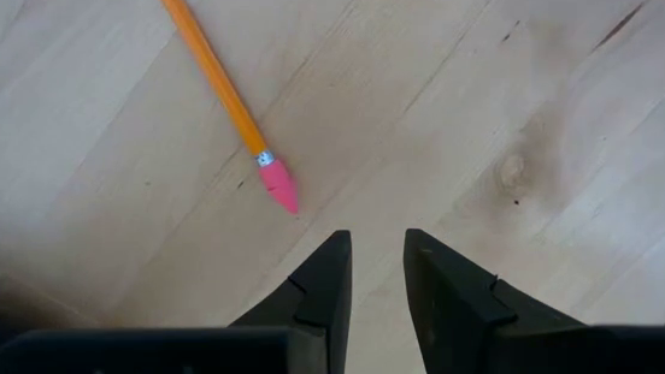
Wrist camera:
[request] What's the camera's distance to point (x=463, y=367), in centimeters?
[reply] 6.5 centimeters
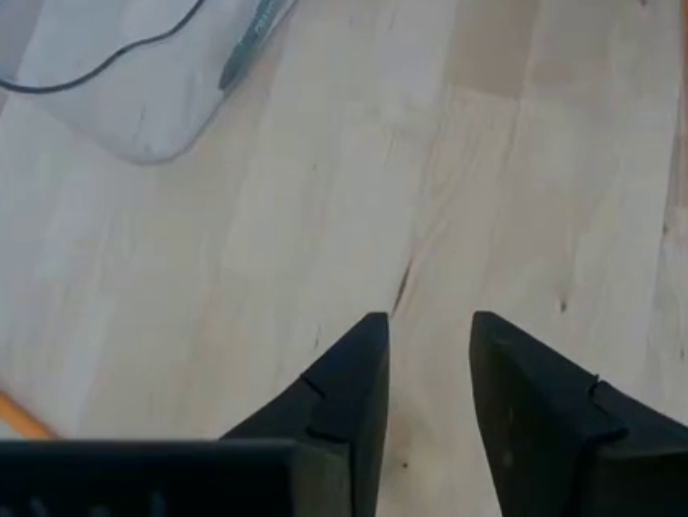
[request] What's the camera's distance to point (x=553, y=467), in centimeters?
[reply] 6.6 centimeters
